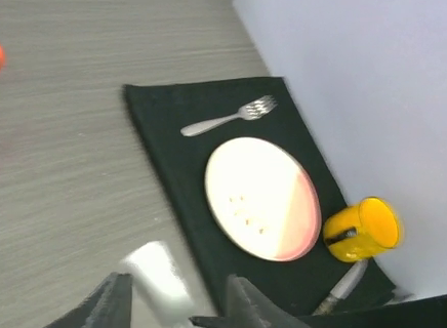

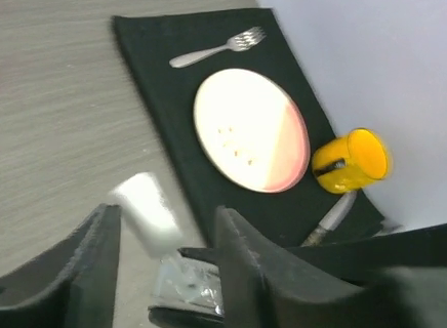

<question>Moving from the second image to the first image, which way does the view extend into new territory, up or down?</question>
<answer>up</answer>
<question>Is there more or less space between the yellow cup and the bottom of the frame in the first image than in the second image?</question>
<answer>less</answer>
